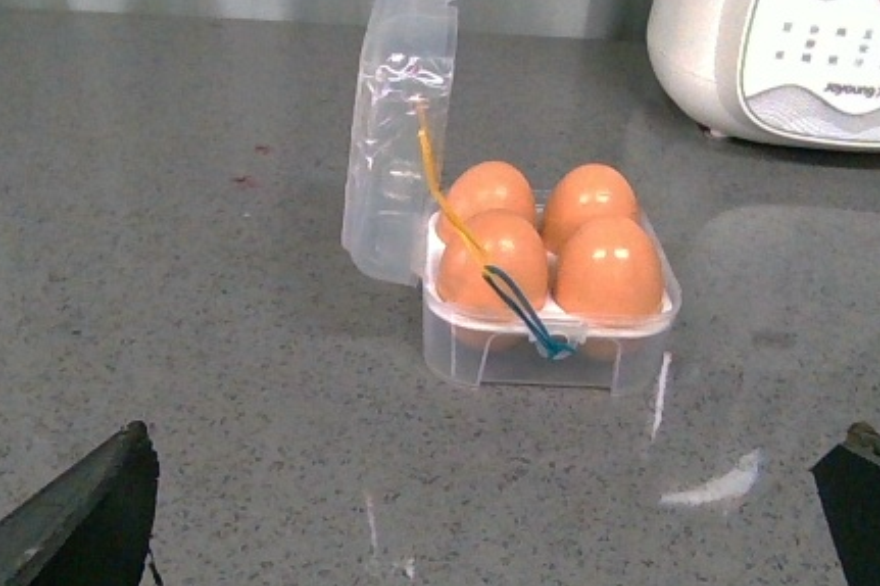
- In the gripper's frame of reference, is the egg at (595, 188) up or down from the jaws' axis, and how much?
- It's 68 mm down in the gripper's frame.
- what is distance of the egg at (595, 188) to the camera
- 342 mm, roughly.
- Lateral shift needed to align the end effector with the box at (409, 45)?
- Just about 10 mm left.
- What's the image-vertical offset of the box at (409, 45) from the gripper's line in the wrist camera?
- Estimate: 3 mm up.
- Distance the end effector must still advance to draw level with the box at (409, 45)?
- 193 mm from the fingertips.
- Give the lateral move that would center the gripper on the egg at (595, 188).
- I'd say 67 mm right.
